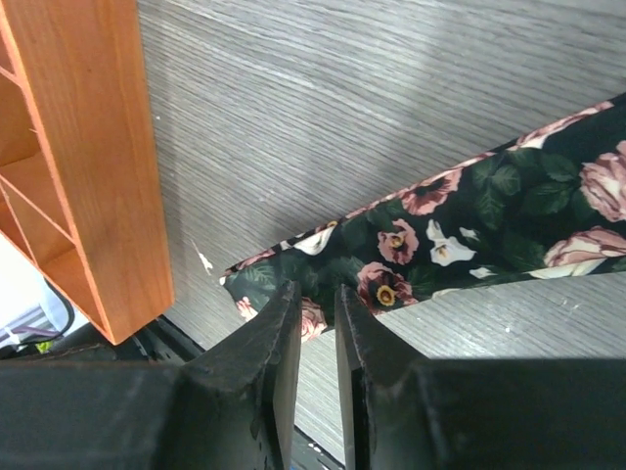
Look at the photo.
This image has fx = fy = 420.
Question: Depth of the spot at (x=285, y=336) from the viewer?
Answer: In this image, the depth of the spot at (x=285, y=336) is roughly 9.4 cm.

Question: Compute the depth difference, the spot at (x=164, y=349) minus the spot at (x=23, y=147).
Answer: Compared with the spot at (x=23, y=147), the spot at (x=164, y=349) is farther from the lens by 9.5 cm.

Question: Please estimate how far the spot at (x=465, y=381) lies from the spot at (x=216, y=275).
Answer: A string stretched from the spot at (x=465, y=381) to the spot at (x=216, y=275) would measure 22.2 cm.

